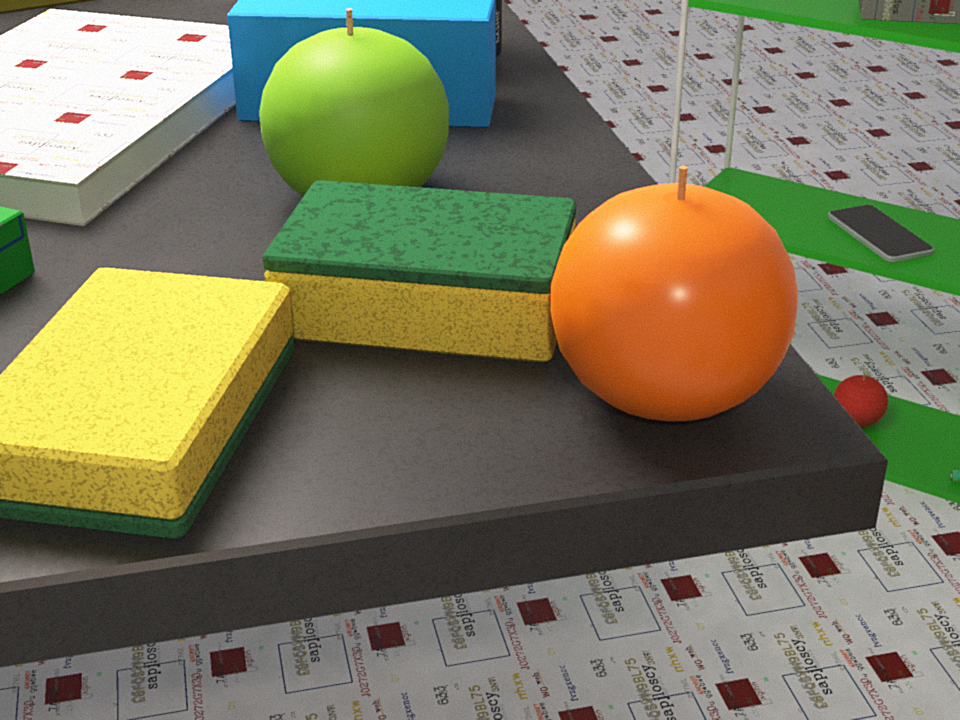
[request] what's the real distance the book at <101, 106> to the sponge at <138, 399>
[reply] Approximately 0.264 m
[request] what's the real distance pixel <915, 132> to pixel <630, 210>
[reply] Approximately 2.554 m
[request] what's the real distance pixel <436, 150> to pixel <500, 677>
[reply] Approximately 1.024 m
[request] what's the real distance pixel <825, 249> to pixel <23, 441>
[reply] Approximately 1.429 m
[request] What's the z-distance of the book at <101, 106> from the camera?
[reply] Approximately 0.619 m
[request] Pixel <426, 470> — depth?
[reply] Approximately 0.412 m
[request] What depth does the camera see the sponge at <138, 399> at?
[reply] Approximately 0.398 m
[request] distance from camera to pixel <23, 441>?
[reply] Approximately 0.380 m
